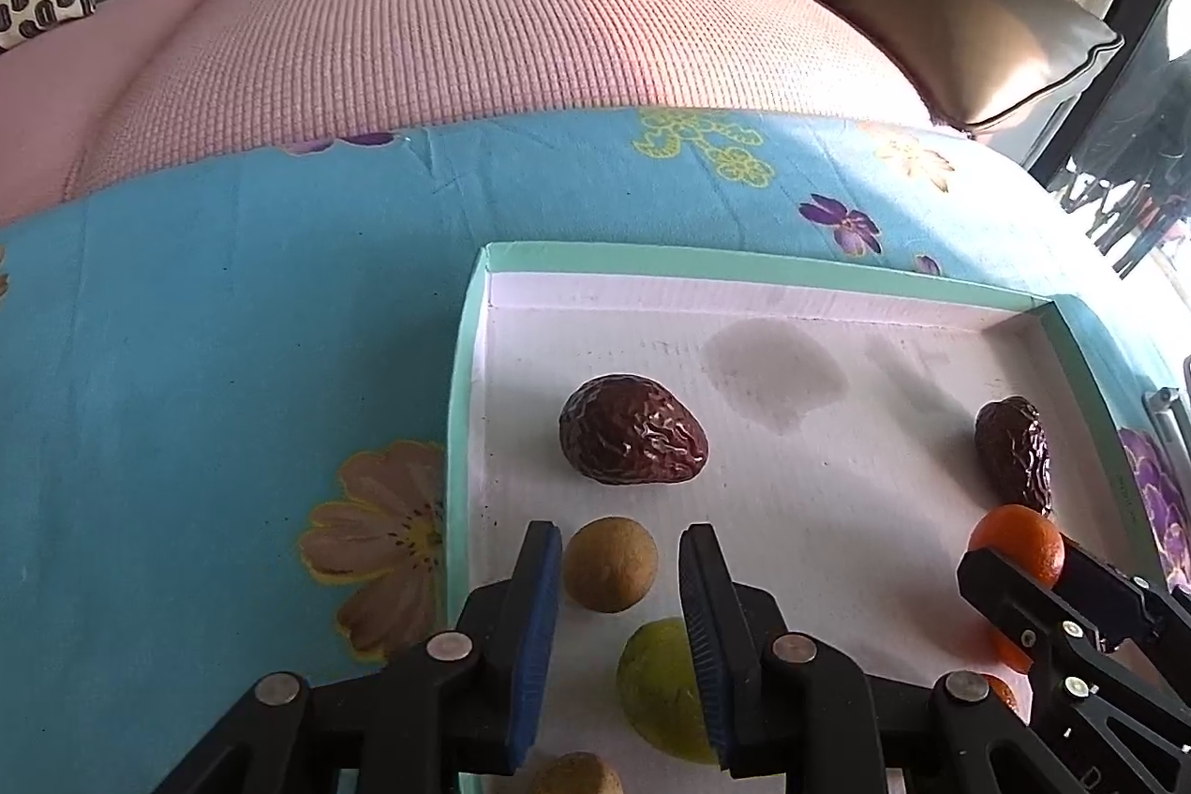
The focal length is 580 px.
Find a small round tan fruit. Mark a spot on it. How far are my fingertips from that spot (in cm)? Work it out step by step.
Where the fingertips would meet: at (613, 536), depth ≈ 13.1 cm
Small round tan fruit: at (609, 563), depth ≈ 14.2 cm
Forward = object depth - fingertip depth = 14.2 - 13.1 = 1.1 cm
Right of the fingertips ≈ -0.1 cm
Down from the fingertips ≈ 1.0 cm
Distance = √(forward² + right² + down²) = √(1.1² + (-0.1)² + 1.0²) = 1.5 cm
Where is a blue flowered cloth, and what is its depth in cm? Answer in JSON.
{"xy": [164, 336], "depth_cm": 17.6}
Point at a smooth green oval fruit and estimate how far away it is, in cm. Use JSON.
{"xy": [662, 687], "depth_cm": 11.8}
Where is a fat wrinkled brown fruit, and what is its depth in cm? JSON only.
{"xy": [632, 428], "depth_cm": 15.7}
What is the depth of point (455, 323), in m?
0.21
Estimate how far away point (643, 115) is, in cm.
30.2
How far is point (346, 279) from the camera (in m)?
0.21
